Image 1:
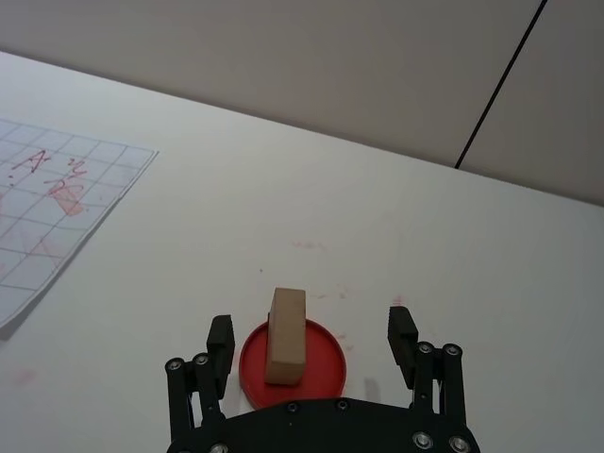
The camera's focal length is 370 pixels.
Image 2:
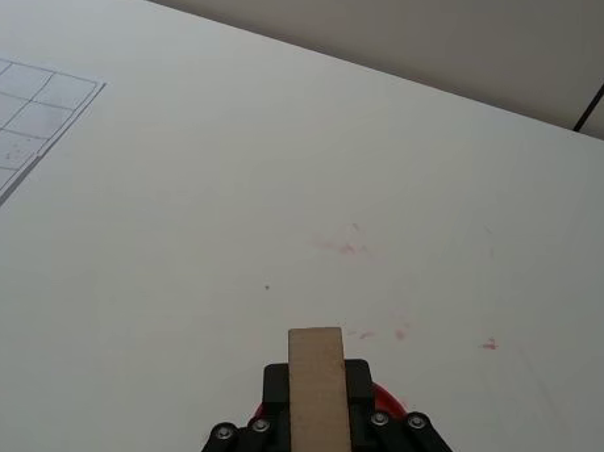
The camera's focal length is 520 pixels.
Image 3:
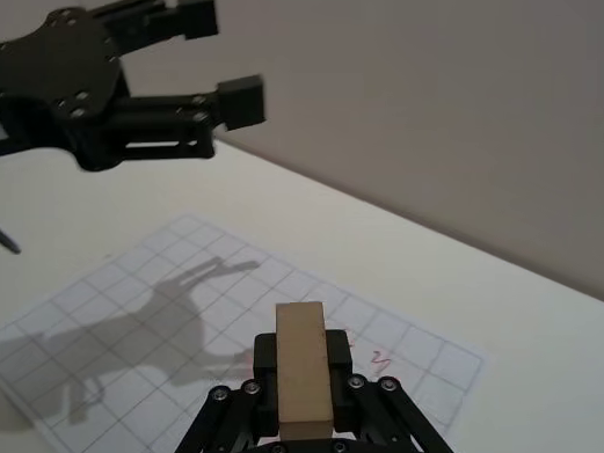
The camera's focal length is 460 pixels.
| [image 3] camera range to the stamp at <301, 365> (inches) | 6 |
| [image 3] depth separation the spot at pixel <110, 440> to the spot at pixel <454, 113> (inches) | 4 |
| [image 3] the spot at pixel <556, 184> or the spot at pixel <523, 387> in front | spot at pixel <523, 387> |
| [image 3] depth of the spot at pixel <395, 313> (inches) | 13 |
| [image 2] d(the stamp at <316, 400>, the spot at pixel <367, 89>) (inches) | 10 |
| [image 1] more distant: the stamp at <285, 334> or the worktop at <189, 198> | worktop |
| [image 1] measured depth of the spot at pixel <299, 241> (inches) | 12 |
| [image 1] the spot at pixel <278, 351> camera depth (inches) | 8 |
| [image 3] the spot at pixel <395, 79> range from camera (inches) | 15 |
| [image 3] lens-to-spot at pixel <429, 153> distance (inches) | 15 |
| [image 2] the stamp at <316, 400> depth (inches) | 6 |
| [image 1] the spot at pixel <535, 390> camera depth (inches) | 10 |
